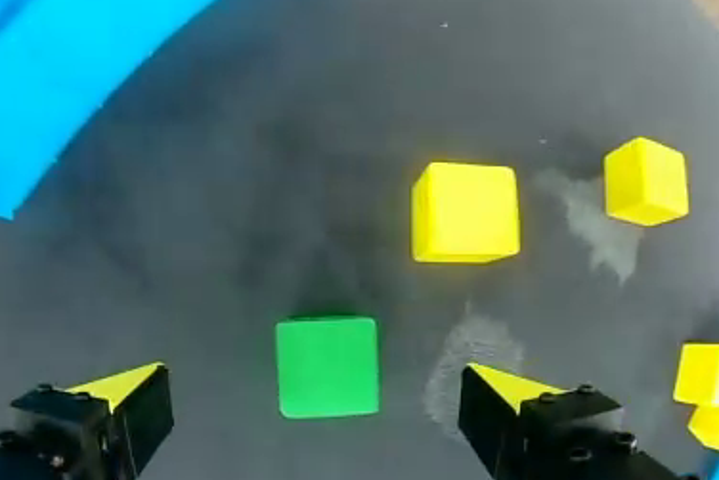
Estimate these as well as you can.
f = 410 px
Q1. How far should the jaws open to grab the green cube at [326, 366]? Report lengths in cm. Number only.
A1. 2.9

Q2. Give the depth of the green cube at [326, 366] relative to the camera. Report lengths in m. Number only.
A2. 0.113

